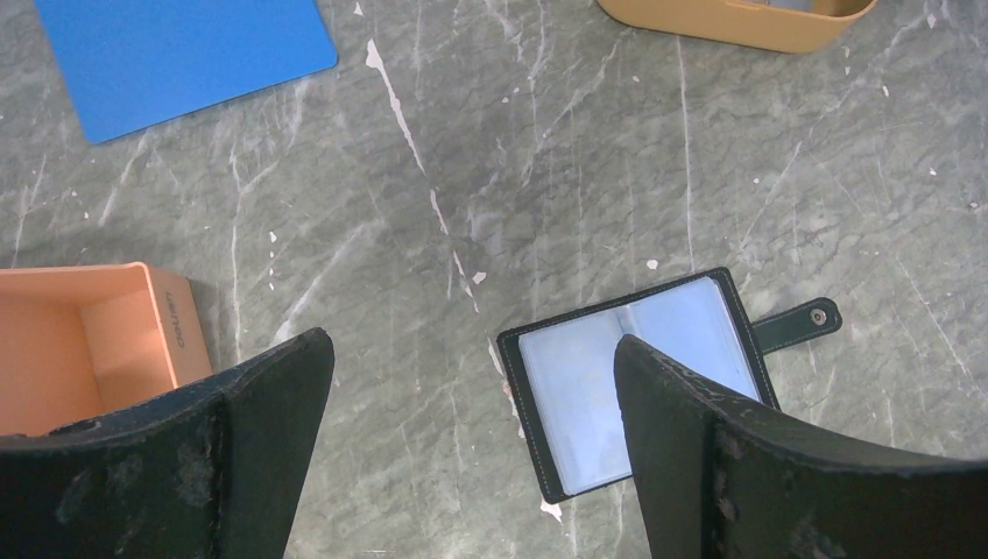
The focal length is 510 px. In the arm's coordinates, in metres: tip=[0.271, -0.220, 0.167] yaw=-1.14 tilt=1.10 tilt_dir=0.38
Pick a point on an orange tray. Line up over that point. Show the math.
Orange tray: at (100, 331)
Going straight down, the gripper lands at: (454, 367)
Offset right in the picture ≈ -0.205 m
Offset up in the picture ≈ 0.016 m
Picture right, in the arm's axes = (cos(yaw), sin(yaw)) = (cos(-1.14), sin(-1.14)) = (0.418, -0.909)
Picture up, in the arm's axes = (-sin(yaw), cos(yaw)) = (0.909, 0.418)
Move = offset right · picture right + offset up · picture up = -0.205 · (0.418, -0.909) + 0.016 · (0.909, 0.418) = (-0.071, 0.193) m
New position = tip + move = (0.271, -0.220) + (-0.071, 0.193) = (0.200, -0.027) m
Length of the move = √((-0.071)² + 0.193²) = 0.206 m
Already lined up (within 0.02 m)? 0.206 ≥ 0.02, so no
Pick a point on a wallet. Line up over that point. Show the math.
Wallet: at (684, 315)
Going straight down, the gripper lands at: (454, 367)
Offset right in the picture ≈ 0.140 m
Offset up in the picture ≈ 0.034 m
Picture right, in the arm's axes = (cos(yaw), sin(yaw)) = (cos(-1.14), sin(-1.14)) = (0.418, -0.909)
Picture up, in the arm's axes = (-sin(yaw), cos(yaw)) = (0.909, 0.418)
Move = offset right · picture right + offset up · picture up = 0.140 · (0.418, -0.909) + 0.034 · (0.909, 0.418) = (0.089, -0.113) m
New position = tip + move = (0.271, -0.220) + (0.089, -0.113) = (0.360, -0.333) m
Length of the move = √(0.089² + (-0.113)²) = 0.144 m
Already lined up (within 0.02 m)? 0.144 ≥ 0.02, so no
